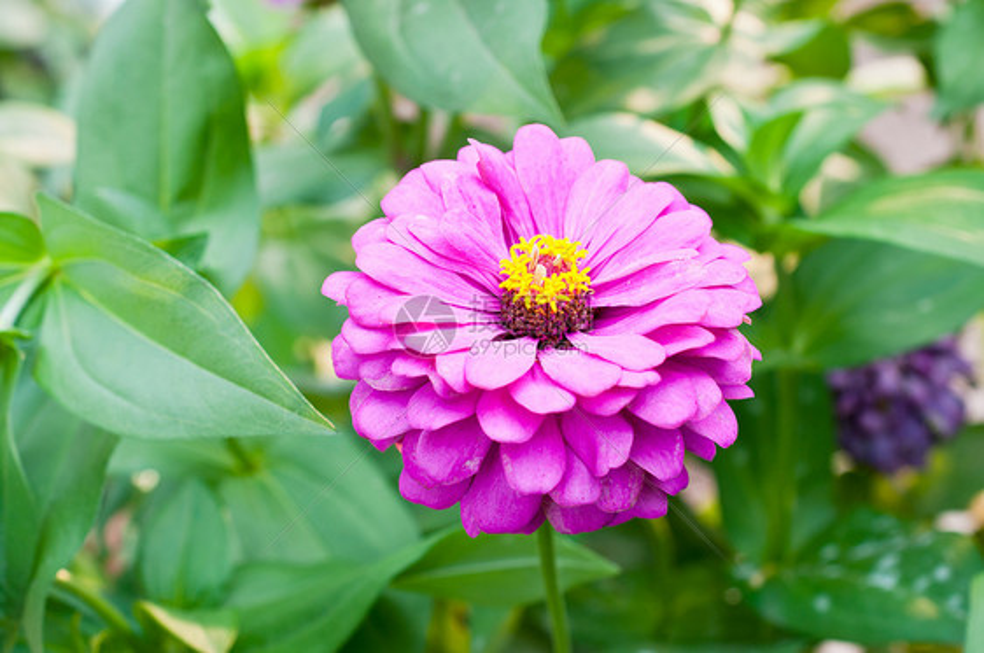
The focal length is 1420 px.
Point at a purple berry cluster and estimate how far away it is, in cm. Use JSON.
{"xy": [900, 405], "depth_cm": 40.8}
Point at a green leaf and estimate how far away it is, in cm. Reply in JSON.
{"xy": [154, 344], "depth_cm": 28.4}
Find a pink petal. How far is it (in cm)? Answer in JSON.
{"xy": [622, 349], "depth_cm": 23.8}
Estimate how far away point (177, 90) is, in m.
0.336
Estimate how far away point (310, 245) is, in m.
0.470
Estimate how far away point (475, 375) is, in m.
0.231
